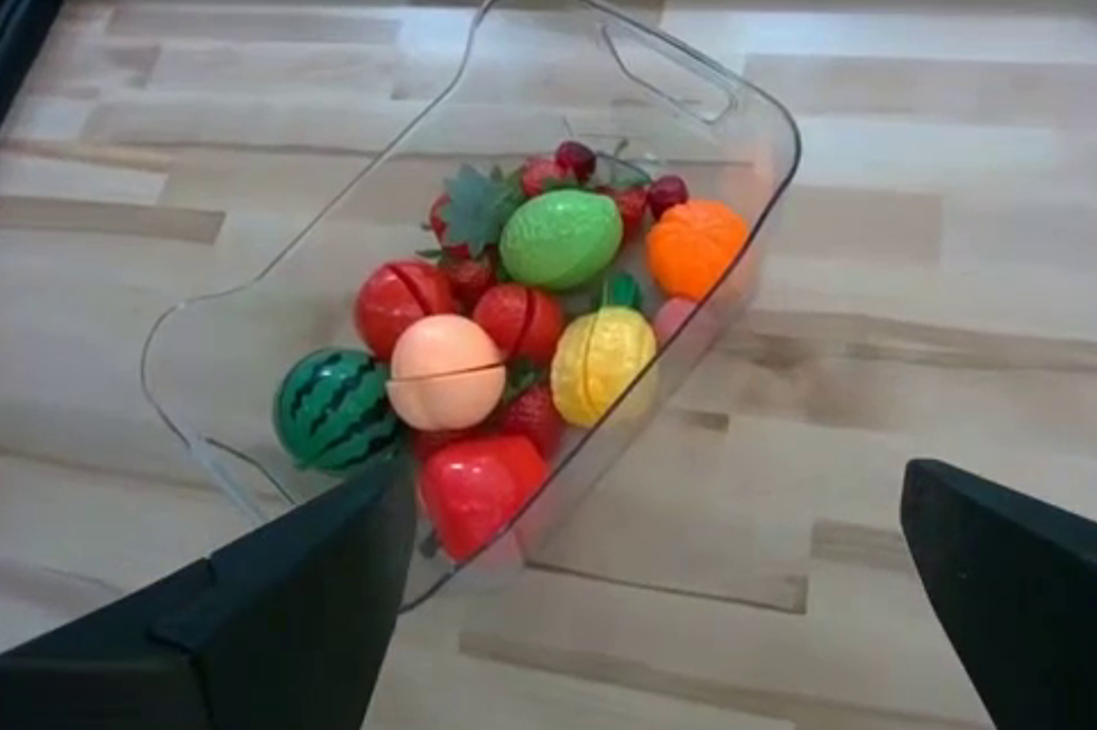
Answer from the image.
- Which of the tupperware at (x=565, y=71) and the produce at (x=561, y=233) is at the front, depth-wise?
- The produce
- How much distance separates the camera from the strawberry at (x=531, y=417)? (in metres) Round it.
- Roughly 0.35 m
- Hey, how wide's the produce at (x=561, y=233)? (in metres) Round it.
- Roughly 0.06 m
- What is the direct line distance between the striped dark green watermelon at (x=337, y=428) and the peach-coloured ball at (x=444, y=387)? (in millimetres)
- Roughly 61 mm
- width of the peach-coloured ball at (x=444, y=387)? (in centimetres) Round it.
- Roughly 5 cm
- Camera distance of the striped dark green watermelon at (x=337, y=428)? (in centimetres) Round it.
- Roughly 34 cm
